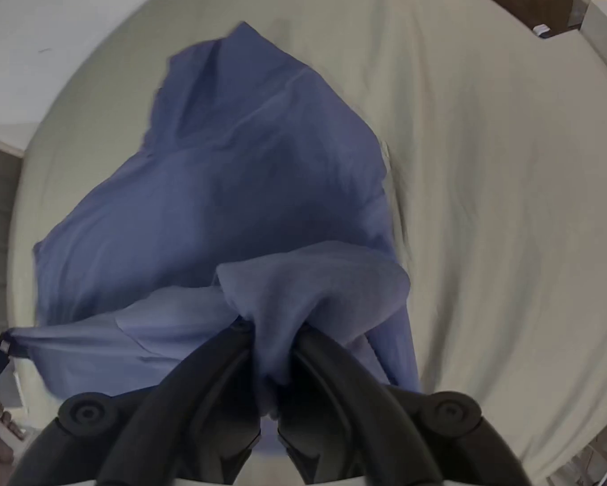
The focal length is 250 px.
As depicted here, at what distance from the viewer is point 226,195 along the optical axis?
0.21 m

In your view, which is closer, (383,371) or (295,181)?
(383,371)

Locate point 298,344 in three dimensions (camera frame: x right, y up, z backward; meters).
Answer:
(-0.001, -0.035, -0.085)

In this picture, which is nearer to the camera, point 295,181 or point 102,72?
point 295,181

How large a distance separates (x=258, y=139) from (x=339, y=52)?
0.12m

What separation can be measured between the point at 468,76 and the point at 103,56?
2.713 feet

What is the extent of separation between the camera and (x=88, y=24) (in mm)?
381

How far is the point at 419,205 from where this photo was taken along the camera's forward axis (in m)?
0.17

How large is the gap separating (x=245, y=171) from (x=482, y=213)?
7.61 inches

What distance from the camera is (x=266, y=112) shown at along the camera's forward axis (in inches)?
8.04

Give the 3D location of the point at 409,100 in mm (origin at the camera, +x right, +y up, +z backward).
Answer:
(92, 113, -177)

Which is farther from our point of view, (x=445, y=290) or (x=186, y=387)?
(x=445, y=290)

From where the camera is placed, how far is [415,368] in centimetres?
15.3

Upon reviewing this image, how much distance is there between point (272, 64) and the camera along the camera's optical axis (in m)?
0.20

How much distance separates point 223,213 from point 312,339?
0.513ft

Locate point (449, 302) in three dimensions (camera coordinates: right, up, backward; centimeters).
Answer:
(10.0, -4.3, -15.5)

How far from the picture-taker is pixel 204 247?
8.34 inches

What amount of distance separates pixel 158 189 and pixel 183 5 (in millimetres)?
437

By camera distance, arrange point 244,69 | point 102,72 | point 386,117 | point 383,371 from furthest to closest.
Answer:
point 102,72 > point 244,69 > point 386,117 > point 383,371

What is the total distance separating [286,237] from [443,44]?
23.9 cm

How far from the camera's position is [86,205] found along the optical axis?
0.887 ft

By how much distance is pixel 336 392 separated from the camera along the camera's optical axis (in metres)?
0.06

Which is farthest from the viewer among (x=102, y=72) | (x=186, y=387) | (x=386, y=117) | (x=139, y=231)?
(x=102, y=72)
